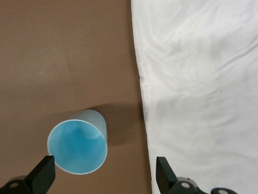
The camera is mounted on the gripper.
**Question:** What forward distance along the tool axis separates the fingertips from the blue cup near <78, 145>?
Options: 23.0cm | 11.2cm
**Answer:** 11.2cm

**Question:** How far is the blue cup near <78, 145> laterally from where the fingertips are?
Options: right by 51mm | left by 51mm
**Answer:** left by 51mm

